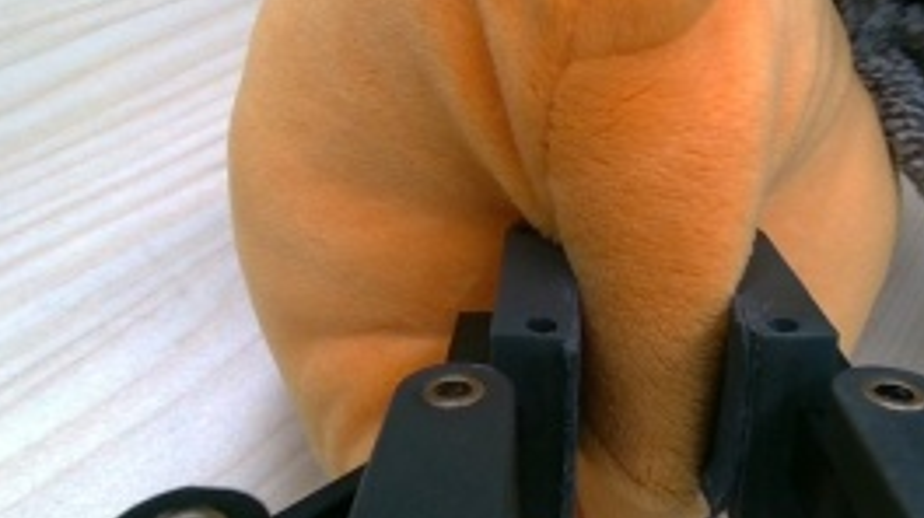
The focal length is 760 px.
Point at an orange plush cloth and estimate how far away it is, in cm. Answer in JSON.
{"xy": [551, 57], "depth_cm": 7.5}
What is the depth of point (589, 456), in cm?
9.1
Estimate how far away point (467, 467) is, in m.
0.062
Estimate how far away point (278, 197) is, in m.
0.099
